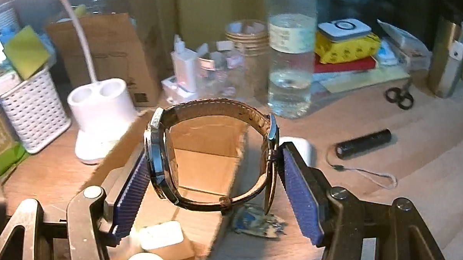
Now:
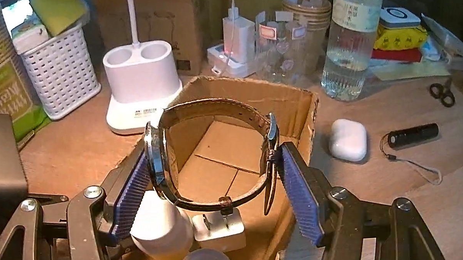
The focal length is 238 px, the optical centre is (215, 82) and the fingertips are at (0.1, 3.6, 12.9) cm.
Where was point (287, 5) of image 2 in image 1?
[228, 35]
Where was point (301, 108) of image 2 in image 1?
[237, 132]
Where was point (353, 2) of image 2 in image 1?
[284, 26]
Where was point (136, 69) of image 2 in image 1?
[97, 105]
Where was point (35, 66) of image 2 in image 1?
[11, 107]
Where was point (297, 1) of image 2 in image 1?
[239, 29]
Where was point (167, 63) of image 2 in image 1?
[124, 98]
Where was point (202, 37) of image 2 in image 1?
[155, 70]
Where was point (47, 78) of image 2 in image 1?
[22, 117]
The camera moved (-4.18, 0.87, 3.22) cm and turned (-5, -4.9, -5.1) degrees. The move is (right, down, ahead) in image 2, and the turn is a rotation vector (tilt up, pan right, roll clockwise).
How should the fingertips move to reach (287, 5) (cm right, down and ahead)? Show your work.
In image 1: (228, 35)
Lens distortion: too large to triangulate
Depth: about 29.9 cm
Right of the camera: about 9.8 cm
Down from the camera: about -10.3 cm
From the fingertips = (right, down, depth) - fingertips = (9.8, -10.3, 29.9) - (0.1, 3.6, 12.9) = (9.7, -13.9, 17.0) cm
Would closing now pinch that exact spot? no
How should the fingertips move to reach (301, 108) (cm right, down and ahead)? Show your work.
In image 1: (237, 132)
Lens distortion: too large to triangulate
Depth: about 22.4 cm
Right of the camera: about 8.6 cm
Down from the camera: about 2.6 cm
From the fingertips = (right, down, depth) - fingertips = (8.6, 2.6, 22.4) - (0.1, 3.6, 12.9) = (8.5, -1.0, 9.5) cm
Would closing now pinch that exact spot? no
